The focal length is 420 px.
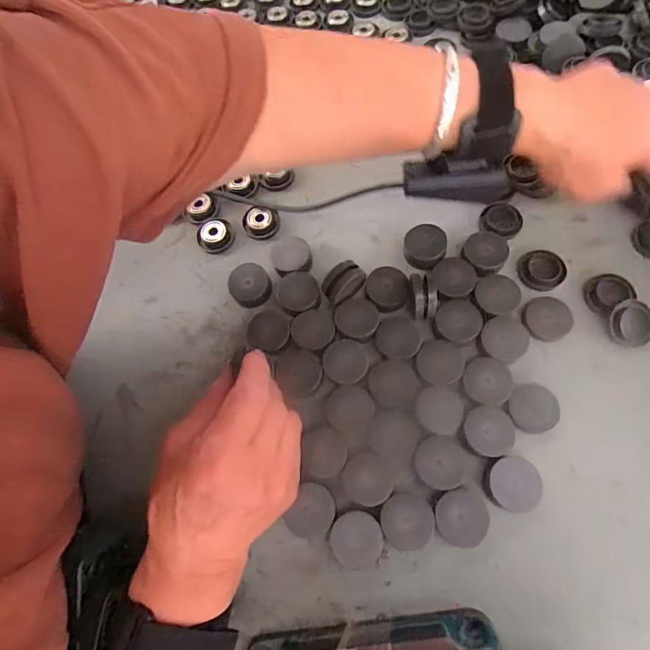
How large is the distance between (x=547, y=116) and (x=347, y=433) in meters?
0.234

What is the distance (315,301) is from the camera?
0.324 m

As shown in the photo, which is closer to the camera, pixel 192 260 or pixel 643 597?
pixel 643 597

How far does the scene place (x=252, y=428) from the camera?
8.44 inches

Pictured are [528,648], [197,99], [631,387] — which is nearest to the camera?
[197,99]

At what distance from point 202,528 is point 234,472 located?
36 millimetres

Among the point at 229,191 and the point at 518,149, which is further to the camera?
the point at 229,191

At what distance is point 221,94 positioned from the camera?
0.640 ft

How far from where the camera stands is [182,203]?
10.12 inches

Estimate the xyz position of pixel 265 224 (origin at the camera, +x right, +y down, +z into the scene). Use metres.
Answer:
(-0.052, -0.087, 0.363)

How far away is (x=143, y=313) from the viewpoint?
353 mm

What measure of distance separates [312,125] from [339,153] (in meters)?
0.034

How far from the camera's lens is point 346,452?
279mm

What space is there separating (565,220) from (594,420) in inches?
6.19

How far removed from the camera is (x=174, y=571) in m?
0.220

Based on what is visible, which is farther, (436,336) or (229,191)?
(229,191)

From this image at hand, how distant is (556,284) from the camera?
0.316 m

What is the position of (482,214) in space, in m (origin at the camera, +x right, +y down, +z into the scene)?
(0.130, -0.091, 0.347)

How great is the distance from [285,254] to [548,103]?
20.5cm

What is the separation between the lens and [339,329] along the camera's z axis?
12.34 inches

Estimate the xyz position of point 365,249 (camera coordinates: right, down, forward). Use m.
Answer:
(0.034, -0.063, 0.349)

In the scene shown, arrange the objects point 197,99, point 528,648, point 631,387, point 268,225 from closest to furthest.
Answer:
1. point 197,99
2. point 528,648
3. point 631,387
4. point 268,225

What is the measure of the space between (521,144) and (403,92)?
3.68 inches
